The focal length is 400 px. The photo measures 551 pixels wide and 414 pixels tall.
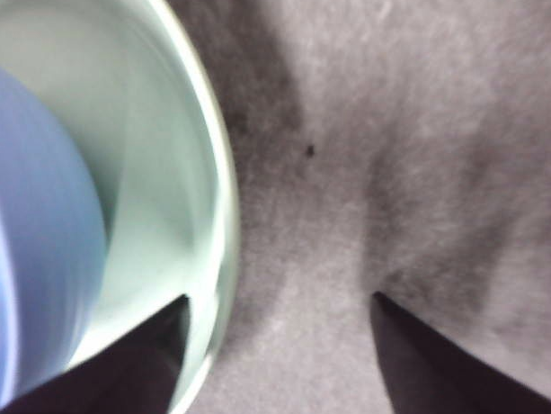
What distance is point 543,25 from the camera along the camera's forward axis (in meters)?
0.098

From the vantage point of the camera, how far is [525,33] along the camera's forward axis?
100 millimetres

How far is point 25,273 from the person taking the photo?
9.0cm

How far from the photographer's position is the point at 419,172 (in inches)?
4.48

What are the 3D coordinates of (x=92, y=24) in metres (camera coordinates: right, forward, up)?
(-0.065, 0.145, 0.065)

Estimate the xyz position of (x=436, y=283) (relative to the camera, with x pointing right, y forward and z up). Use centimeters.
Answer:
(4.6, 11.7, -2.2)

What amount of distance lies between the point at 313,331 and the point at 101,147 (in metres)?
0.101

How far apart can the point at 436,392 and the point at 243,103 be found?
0.095 metres

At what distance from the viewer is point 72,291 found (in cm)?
10.8

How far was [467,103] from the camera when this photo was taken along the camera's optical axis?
0.351ft

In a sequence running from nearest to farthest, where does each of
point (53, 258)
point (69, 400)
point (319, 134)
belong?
point (69, 400) → point (53, 258) → point (319, 134)

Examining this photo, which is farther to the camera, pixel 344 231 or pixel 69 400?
pixel 344 231

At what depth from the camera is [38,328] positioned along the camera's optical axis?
0.094 meters

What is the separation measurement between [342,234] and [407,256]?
0.78 inches

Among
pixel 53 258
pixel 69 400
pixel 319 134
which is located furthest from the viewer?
pixel 319 134

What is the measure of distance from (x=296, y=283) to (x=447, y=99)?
0.232 feet

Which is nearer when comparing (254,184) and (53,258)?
(53,258)

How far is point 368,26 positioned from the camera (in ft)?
0.370

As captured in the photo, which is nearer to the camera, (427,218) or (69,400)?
(69,400)

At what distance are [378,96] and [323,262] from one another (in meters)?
0.053

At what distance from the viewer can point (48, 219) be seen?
100mm

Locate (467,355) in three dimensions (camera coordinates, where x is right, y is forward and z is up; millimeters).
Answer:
(40, 83, -31)

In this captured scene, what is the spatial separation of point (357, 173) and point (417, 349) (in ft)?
0.173
